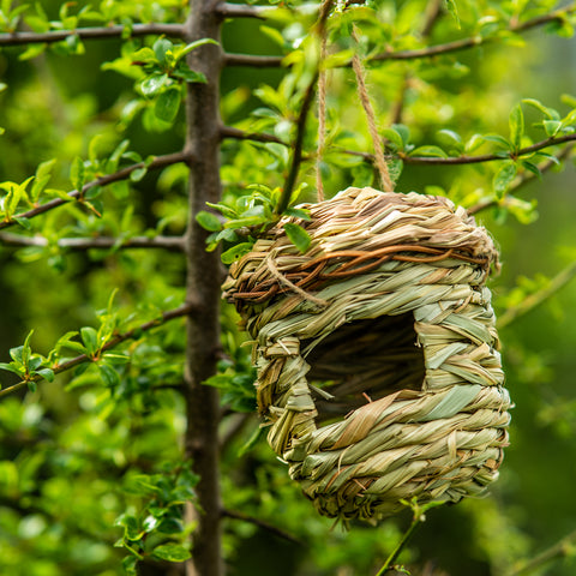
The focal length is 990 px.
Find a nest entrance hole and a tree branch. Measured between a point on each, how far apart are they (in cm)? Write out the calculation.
Nest entrance hole: pixel (365, 363), depth ≈ 43.5 cm
Tree branch: pixel (297, 147), depth ≈ 32.6 cm
Difference across the image ≈ 8.6 cm
Depth difference = 43.5 - 32.6 = 10.9 cm
Distance = sqrt(difference across the image^2 + depth difference^2) = sqrt(8.6^2 + 10.9^2) = 13.9 cm
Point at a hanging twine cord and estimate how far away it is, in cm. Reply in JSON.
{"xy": [321, 118], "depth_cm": 35.2}
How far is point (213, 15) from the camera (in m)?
0.421
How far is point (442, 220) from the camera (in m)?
0.346
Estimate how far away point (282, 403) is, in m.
0.352
